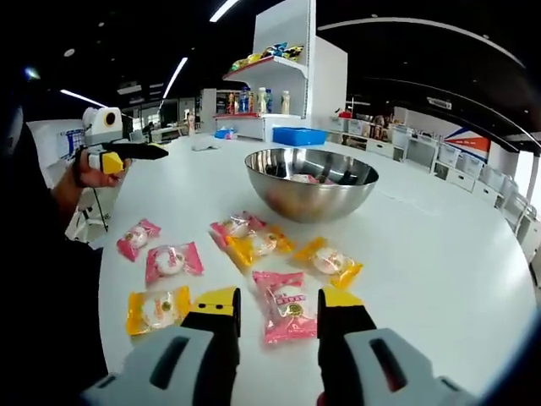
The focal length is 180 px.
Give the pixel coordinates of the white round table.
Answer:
(439, 254)

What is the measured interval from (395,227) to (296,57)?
4.027 ft

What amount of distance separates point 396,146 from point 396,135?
0.460 feet

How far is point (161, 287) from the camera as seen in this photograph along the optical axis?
5.77 inches

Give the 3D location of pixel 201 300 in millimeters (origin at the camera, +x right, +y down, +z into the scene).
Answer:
(-40, 50, 76)

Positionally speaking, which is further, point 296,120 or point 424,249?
point 296,120

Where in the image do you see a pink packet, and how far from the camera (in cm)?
[287,315], 12.2 cm

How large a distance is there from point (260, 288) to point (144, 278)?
0.14 m

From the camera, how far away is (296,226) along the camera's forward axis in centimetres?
26.5

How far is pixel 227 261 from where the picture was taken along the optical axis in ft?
0.64

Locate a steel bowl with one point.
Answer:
(311, 182)

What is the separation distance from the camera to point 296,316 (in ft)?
0.40

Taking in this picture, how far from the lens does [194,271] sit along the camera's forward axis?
172 millimetres

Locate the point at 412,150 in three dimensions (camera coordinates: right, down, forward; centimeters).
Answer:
(161.9, -64.0, 164.6)

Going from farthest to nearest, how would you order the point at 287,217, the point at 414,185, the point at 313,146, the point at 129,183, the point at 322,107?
the point at 322,107 > the point at 313,146 > the point at 414,185 > the point at 129,183 > the point at 287,217

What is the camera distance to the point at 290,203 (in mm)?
203

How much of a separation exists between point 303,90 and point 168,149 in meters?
0.94

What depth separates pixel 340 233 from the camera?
251mm

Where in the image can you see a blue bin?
(297, 135)

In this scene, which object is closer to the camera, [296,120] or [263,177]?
[263,177]

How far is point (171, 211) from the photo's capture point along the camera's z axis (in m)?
0.29
